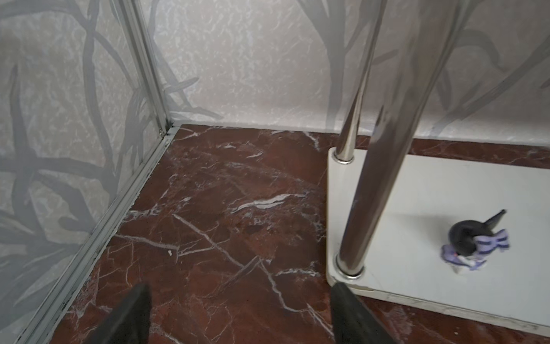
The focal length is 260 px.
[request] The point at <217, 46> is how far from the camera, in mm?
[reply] 487 mm
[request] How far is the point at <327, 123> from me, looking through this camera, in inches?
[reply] 22.8 in
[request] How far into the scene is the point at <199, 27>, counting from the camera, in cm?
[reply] 46.5 cm
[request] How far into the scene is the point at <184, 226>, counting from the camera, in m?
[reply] 0.388 m
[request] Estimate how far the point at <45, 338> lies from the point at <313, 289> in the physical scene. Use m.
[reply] 0.319 m
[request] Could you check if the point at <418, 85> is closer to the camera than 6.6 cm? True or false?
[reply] false
